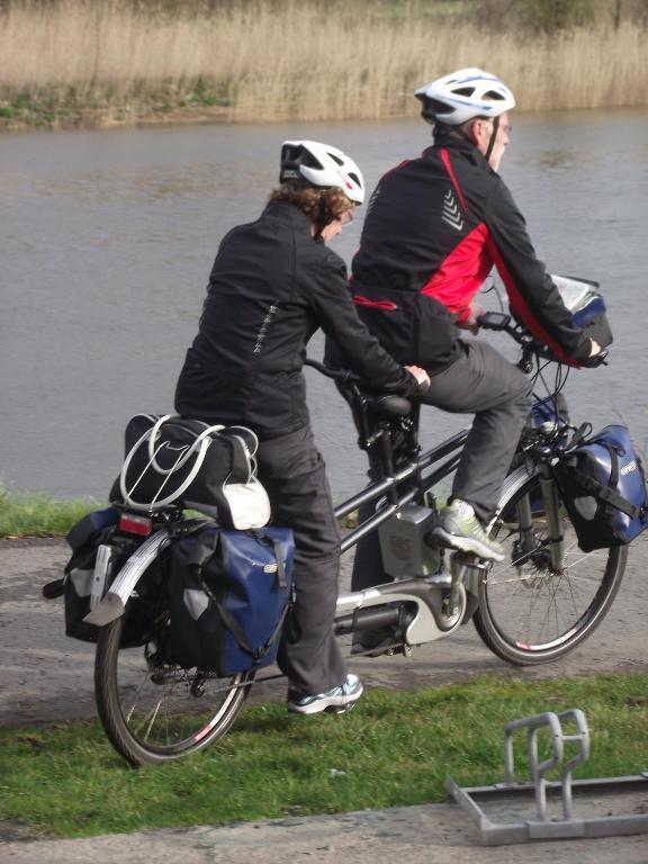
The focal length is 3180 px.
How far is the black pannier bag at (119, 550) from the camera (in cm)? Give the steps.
Edge pixels: (104, 508), (96, 642)
Actual size ≈ 36.7 cm
Size in pixels = √((104 − 96)² + (642 − 508)²) = 134 px
Distance = focal length × actual size ÷ size in pixels = 3180 × 36.7 ÷ 134 = 870.9 cm
